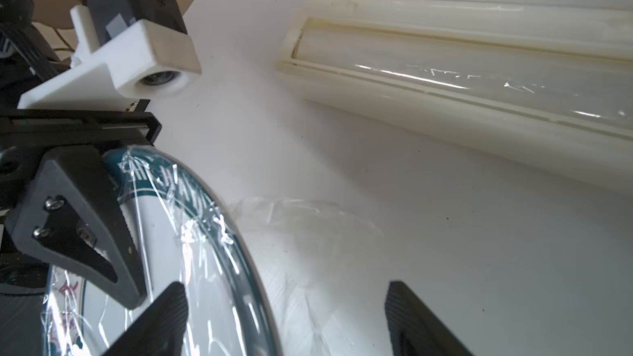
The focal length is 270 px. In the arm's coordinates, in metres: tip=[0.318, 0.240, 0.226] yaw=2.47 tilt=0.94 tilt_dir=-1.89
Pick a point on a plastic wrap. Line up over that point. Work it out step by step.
Plastic wrap: pixel (184, 233)
Going straight down, the gripper lands at: (281, 300)
Error right in the picture: about -0.045 m
Error up in the picture: about 0.023 m
Picture right, in the arm's axes = (cos(yaw), sin(yaw)) = (cos(2.47), sin(2.47)) = (-0.783, 0.622)
Picture up, in the arm's axes = (-sin(yaw), cos(yaw)) = (-0.622, -0.783)
Move = error right * picture right + error up * picture up = -0.045 * (-0.783, 0.622) + 0.023 * (-0.622, -0.783) = (0.021, -0.046) m
New position = tip + move = (0.318, 0.240) + (0.021, -0.046) = (0.339, 0.194) m
Length of the move = sqrt(0.021^2 + (-0.046)^2) = 0.051 m
Already lined up (within 0.02 m)? 0.051 >= 0.02, so no
